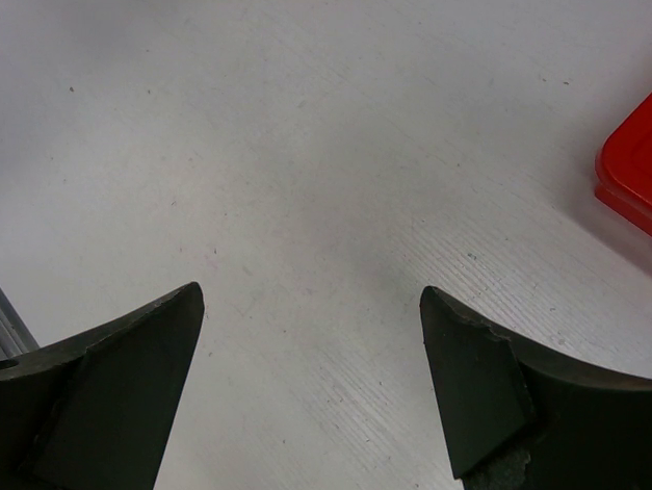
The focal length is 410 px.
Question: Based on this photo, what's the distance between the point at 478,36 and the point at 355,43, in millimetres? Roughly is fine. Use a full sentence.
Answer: The 3D distance between the point at 478,36 and the point at 355,43 comes to 103 millimeters.

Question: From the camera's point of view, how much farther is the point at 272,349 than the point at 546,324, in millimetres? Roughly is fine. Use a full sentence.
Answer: Taking the point at 546,324 as the reference, the point at 272,349 is farther away by 56 millimeters.

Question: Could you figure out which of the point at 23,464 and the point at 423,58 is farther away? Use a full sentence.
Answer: Of the point at 23,464 and the point at 423,58, the one sitting further away is the point at 423,58.

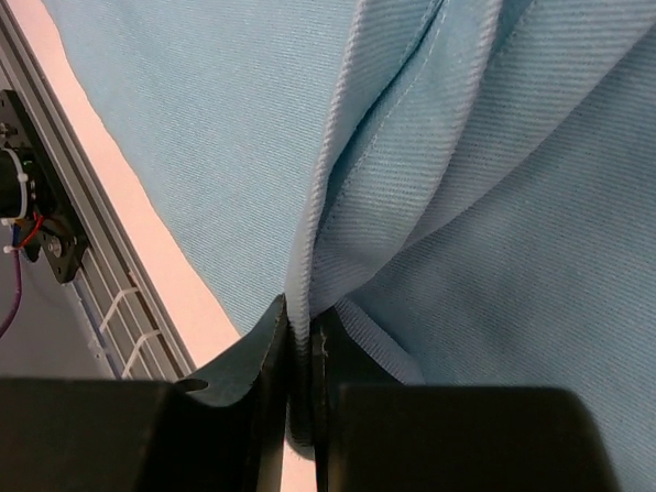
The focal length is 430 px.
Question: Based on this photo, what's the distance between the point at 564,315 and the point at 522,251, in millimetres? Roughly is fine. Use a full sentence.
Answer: The 3D distance between the point at 564,315 and the point at 522,251 comes to 25 millimeters.

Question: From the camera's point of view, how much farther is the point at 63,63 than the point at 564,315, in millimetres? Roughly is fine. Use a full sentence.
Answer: Taking the point at 564,315 as the reference, the point at 63,63 is farther away by 207 millimeters.

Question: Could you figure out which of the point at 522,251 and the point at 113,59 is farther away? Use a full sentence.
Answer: Of the point at 522,251 and the point at 113,59, the one sitting further away is the point at 113,59.

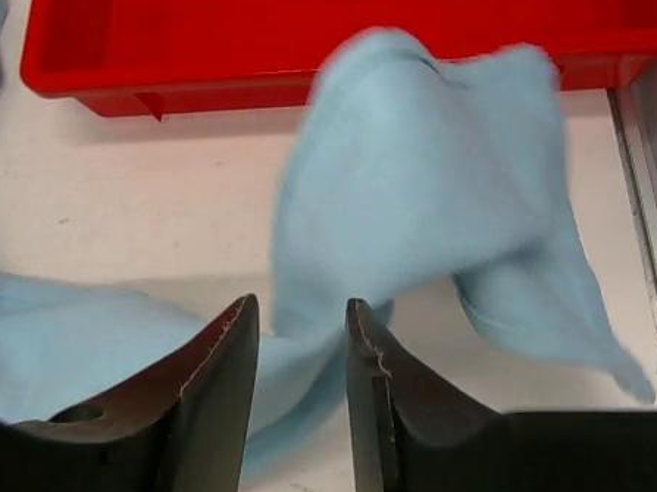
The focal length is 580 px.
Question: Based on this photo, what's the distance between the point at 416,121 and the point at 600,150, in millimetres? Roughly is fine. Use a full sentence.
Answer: The 3D distance between the point at 416,121 and the point at 600,150 comes to 227 millimeters.

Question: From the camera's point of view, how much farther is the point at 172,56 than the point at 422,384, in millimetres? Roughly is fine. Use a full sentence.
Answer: Taking the point at 422,384 as the reference, the point at 172,56 is farther away by 374 millimeters.

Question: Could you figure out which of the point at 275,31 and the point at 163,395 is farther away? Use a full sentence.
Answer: Of the point at 275,31 and the point at 163,395, the one sitting further away is the point at 275,31.

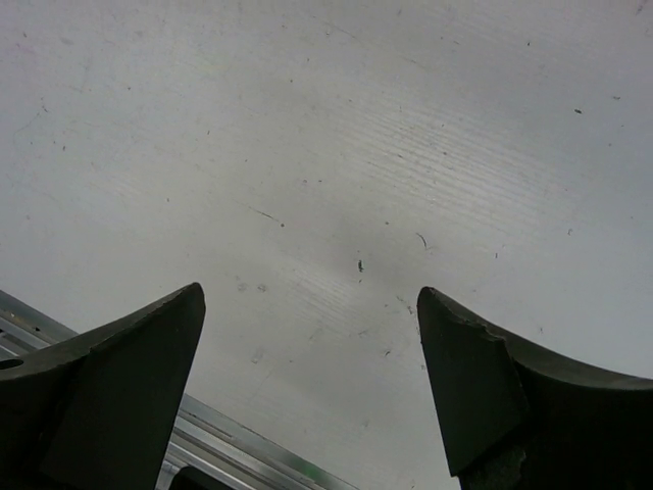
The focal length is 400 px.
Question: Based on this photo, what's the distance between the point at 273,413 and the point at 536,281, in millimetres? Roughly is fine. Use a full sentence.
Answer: The 3D distance between the point at 273,413 and the point at 536,281 comes to 208 millimeters.

